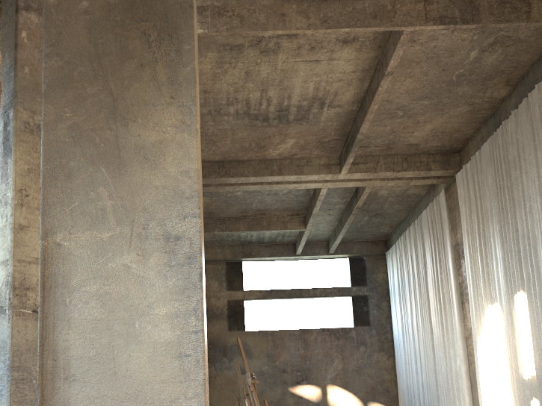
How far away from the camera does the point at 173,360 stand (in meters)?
4.15

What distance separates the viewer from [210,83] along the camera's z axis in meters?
15.8

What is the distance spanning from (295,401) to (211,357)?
4.03 m

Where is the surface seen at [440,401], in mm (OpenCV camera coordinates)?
(5612, 6532, 21294)

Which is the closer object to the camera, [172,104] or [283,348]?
[172,104]

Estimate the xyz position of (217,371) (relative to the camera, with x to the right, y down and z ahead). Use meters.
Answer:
(-2.25, 7.08, 27.03)

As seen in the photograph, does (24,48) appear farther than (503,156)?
No

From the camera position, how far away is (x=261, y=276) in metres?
57.5

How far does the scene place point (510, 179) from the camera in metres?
16.6

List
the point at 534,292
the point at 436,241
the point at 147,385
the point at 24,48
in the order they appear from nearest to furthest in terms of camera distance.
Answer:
the point at 147,385 < the point at 24,48 < the point at 534,292 < the point at 436,241

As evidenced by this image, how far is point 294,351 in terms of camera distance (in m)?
27.5

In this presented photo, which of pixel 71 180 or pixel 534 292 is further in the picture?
pixel 534 292

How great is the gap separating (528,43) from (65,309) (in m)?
13.5

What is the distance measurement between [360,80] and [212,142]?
15.4ft

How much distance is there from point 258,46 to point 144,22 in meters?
9.75

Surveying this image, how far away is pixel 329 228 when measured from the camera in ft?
88.8

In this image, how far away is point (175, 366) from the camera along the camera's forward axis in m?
4.14

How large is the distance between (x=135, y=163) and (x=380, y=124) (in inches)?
566

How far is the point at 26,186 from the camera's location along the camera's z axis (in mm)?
5717

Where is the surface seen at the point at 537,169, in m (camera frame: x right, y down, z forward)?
(5.86, -0.69, 15.22)

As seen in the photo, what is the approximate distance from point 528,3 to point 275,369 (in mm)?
18003

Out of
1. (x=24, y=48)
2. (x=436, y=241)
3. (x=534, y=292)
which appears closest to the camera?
(x=24, y=48)

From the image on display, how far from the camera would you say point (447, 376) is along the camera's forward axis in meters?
20.7
